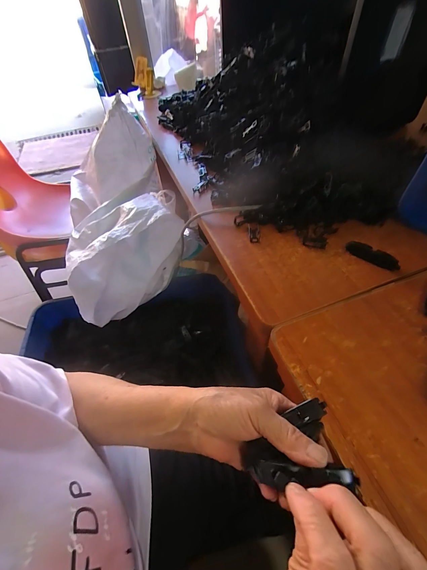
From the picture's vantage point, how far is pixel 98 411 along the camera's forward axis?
0.282 m

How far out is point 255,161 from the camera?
1.753 feet

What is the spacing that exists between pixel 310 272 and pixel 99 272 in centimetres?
58.2

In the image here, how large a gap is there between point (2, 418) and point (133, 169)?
2.476ft

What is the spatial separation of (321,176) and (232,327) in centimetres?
49.7

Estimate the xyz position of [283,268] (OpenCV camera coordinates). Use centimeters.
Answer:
(11.5, -2.8, 42.3)

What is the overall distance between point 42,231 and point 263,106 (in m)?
0.748

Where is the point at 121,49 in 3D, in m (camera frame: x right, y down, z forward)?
(-0.688, -1.766, 1.929)

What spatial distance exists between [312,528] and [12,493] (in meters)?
0.187

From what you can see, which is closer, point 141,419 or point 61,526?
point 61,526

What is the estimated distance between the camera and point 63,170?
1.993m

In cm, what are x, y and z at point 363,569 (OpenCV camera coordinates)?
(8.0, 15.1, 13.6)

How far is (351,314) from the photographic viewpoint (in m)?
0.355

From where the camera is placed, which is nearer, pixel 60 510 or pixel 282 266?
pixel 60 510

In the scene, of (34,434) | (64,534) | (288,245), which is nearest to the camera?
(64,534)

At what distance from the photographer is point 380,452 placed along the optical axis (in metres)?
0.255

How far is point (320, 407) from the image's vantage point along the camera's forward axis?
24.0cm

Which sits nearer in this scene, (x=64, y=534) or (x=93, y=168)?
(x=64, y=534)

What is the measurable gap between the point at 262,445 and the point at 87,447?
0.176 meters

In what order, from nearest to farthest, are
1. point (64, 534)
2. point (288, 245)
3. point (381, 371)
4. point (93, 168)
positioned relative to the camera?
point (64, 534)
point (381, 371)
point (288, 245)
point (93, 168)

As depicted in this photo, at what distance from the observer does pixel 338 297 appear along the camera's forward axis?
37.5 centimetres

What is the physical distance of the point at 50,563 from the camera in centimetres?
17.0

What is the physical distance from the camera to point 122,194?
0.721 m
